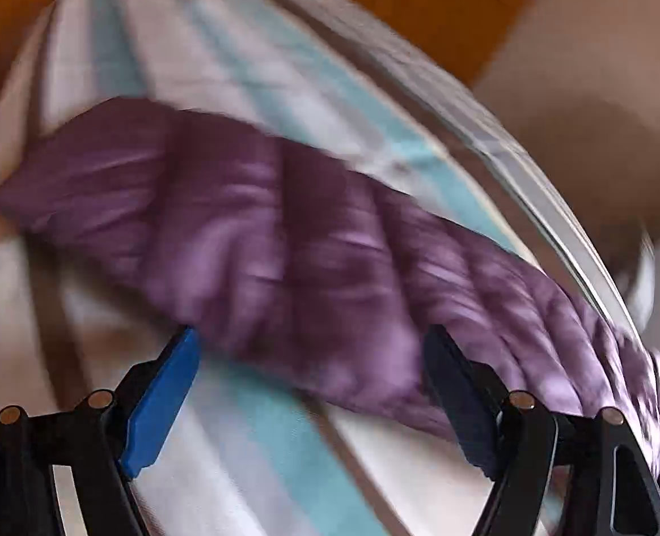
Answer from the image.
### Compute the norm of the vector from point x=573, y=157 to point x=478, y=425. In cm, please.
141.1 cm.

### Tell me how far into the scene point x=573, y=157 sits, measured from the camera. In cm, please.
105.8 cm.

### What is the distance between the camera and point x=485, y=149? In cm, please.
32.2 cm.

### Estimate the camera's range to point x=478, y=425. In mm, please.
76 mm.

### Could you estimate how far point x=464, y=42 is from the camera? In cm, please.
103.8 cm.

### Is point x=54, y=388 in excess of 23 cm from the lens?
No.

